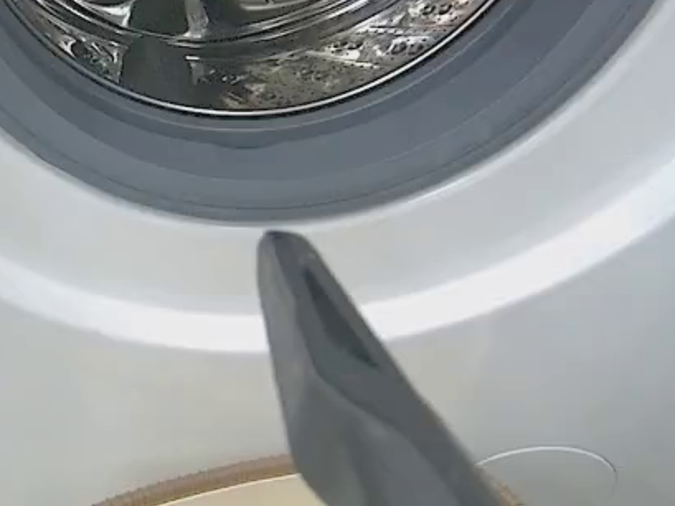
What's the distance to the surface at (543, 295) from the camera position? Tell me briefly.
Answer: The surface at (543, 295) sits 18.9 in from the camera.
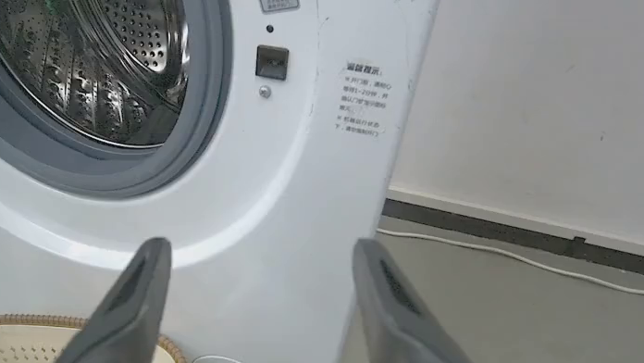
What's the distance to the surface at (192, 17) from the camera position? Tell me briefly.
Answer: The surface at (192, 17) sits 13.5 in from the camera.
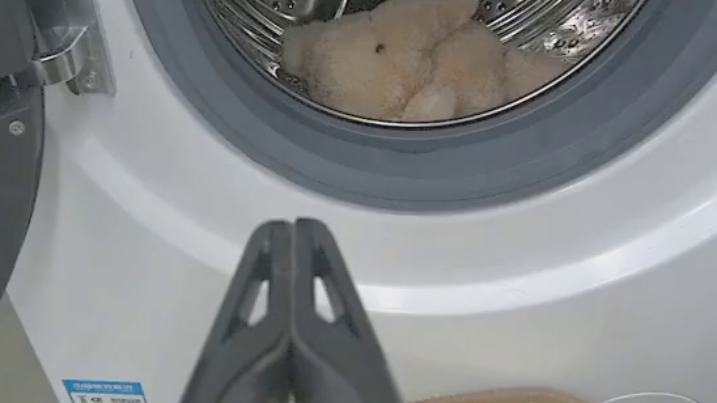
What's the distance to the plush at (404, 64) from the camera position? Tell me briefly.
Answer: The plush at (404, 64) sits 22.4 in from the camera.
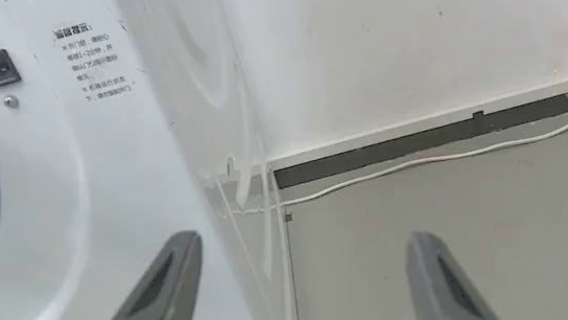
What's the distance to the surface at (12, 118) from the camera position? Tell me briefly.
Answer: The surface at (12, 118) sits 14.9 in from the camera.
